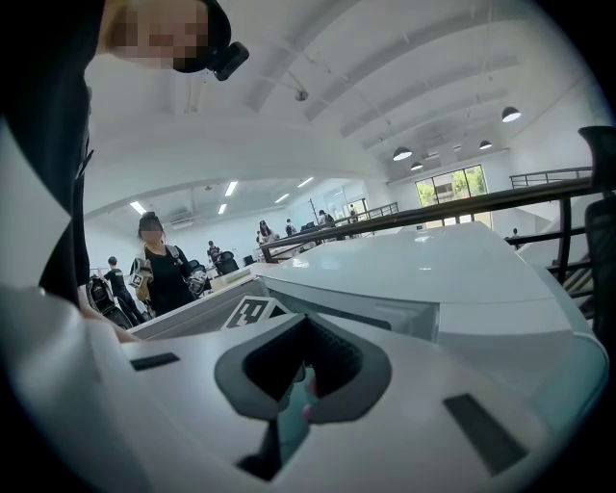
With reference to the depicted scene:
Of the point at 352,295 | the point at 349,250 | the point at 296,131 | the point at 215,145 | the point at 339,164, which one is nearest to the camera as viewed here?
the point at 352,295

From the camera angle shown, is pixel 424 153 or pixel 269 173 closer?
pixel 269 173

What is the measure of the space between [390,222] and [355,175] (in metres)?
4.312

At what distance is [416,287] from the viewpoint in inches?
4.48

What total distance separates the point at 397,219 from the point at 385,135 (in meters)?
5.431

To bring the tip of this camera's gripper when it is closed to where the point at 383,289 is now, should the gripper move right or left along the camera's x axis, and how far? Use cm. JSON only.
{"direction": "right", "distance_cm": 8.5}

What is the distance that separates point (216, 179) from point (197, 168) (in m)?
0.330

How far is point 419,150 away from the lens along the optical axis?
14.596ft

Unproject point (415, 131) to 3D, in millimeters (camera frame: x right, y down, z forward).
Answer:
(3936, -4047, 3746)

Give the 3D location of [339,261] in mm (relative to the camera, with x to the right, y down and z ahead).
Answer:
(61, 35, 268)

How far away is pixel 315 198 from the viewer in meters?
5.246

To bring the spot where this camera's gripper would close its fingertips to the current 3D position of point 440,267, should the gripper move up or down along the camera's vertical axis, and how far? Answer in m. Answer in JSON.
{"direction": "up", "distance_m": 0.026}

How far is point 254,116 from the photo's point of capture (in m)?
2.292

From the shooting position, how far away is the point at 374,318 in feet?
0.438

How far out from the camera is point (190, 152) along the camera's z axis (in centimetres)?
162.4

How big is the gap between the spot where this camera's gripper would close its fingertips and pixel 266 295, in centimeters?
25.2

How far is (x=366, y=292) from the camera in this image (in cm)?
14.0

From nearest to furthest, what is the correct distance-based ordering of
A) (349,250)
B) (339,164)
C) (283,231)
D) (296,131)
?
(349,250) → (296,131) → (339,164) → (283,231)

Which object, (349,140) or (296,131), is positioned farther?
(349,140)

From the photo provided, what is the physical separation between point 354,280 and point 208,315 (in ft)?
0.942

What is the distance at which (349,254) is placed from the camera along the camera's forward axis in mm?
291

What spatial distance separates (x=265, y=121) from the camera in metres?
2.457

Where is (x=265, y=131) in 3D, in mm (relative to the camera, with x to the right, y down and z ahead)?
(-839, -2254, 2454)

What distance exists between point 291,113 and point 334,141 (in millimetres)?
1622

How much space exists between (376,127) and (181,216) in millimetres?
7238

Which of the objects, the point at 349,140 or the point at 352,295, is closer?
the point at 352,295

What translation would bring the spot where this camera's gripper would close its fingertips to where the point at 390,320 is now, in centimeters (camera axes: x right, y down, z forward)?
(8.8, 2.2, 1.3)
